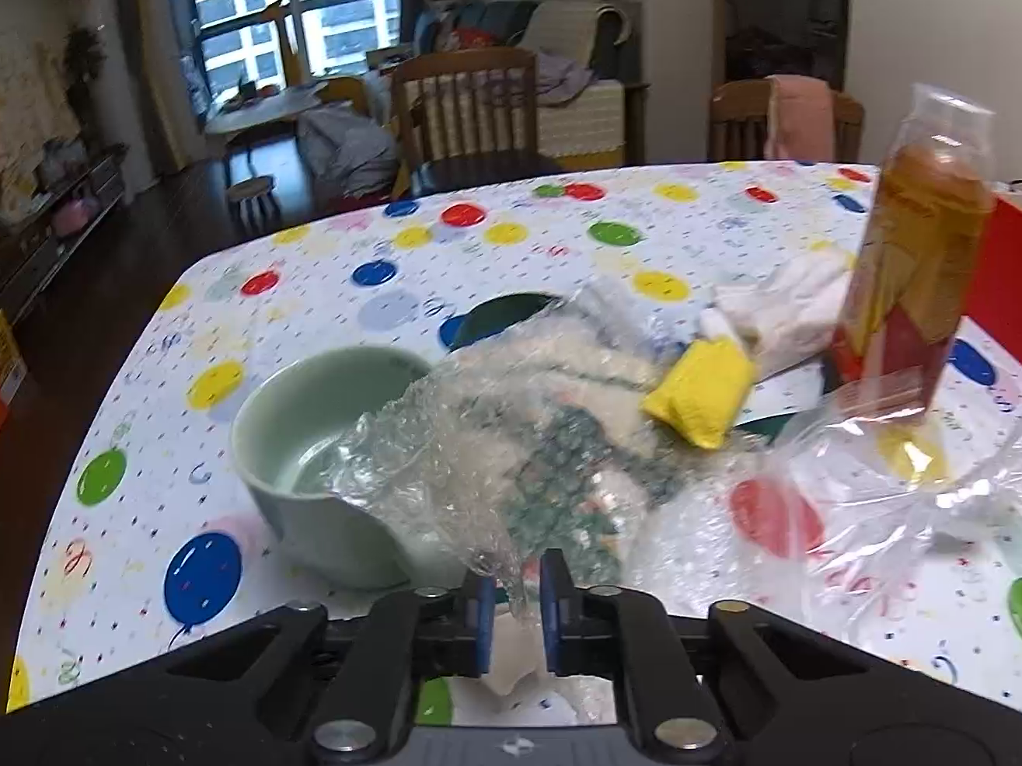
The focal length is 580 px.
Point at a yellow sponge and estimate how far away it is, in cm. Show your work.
Location: (700, 395)
Edge pixels: (674, 365), (739, 410)
Apparent size = sqrt((739 - 674)**2 + (410 - 365)**2) = 79 px
Physical size ~ 3.9 cm
Depth = focal length * physical size / apparent size = 580 * 3.9 / 79 = 28.6 cm
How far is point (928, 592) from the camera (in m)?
0.20
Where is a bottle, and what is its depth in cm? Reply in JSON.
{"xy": [899, 318], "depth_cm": 23.8}
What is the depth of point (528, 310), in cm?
32.9
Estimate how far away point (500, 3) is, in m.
2.60
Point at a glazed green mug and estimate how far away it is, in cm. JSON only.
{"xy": [312, 402], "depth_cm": 23.9}
